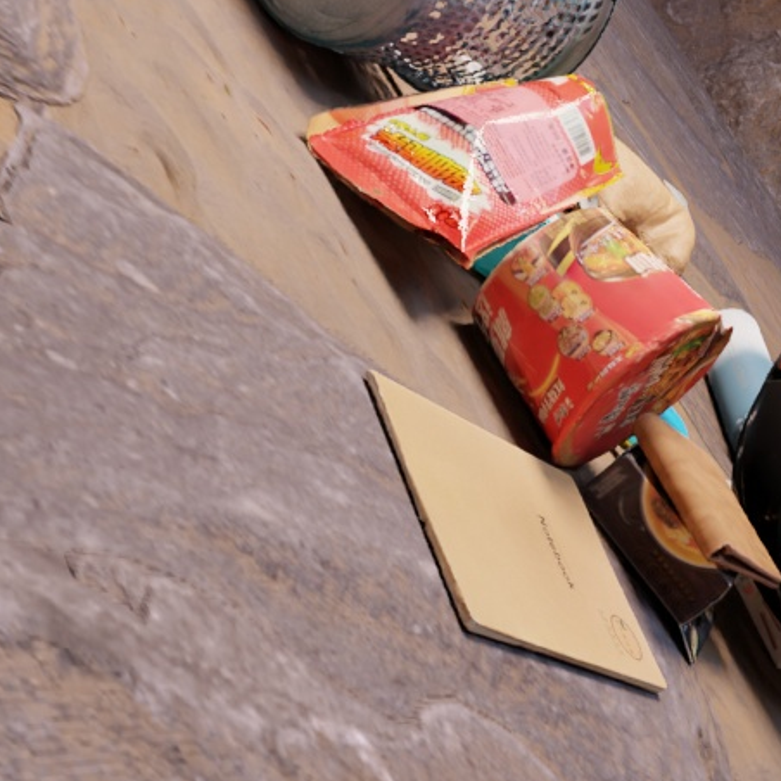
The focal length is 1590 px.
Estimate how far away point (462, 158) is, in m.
0.94
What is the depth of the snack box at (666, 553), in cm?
100.3
